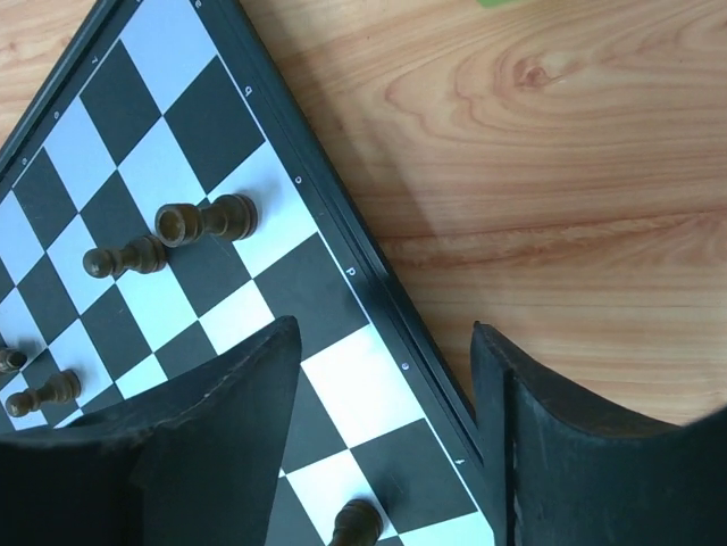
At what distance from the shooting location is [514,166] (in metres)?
0.149

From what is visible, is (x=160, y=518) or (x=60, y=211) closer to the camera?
(x=160, y=518)

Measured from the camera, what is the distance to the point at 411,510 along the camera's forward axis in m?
0.171

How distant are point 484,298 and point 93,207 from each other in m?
0.173

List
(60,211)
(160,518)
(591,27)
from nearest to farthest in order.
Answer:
1. (160,518)
2. (591,27)
3. (60,211)

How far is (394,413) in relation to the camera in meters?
0.166

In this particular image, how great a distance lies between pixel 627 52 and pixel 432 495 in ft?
0.493

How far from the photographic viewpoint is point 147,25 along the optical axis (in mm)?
184

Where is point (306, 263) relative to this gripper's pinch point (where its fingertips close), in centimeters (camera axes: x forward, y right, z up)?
(2.2, -2.6, 2.0)

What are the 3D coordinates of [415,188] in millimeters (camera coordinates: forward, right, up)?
(168, 18, 29)

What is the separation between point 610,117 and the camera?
5.24 inches

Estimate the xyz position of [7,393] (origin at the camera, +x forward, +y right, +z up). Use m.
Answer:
(0.294, -0.202, -0.068)

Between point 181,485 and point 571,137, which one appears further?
point 571,137

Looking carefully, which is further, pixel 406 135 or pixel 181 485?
pixel 406 135

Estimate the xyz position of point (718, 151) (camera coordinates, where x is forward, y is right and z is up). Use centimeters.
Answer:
(12.2, 9.5, 3.2)

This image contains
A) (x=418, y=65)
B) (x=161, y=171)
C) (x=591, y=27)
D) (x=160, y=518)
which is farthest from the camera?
(x=161, y=171)

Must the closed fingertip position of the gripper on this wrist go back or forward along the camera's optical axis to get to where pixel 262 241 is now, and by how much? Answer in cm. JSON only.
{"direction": "forward", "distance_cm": 2.9}

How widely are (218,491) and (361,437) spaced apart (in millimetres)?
97

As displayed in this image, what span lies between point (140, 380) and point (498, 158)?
18.5 cm

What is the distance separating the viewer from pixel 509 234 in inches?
6.09

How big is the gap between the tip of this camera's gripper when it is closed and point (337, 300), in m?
0.025

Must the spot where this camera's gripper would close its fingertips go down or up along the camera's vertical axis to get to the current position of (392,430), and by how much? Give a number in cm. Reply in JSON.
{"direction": "down", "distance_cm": 3.7}

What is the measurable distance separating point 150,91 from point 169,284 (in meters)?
0.076

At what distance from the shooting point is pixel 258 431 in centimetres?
10.4

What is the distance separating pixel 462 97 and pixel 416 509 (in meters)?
0.140

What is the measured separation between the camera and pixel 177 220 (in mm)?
156

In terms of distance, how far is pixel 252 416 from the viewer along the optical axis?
10.1 centimetres
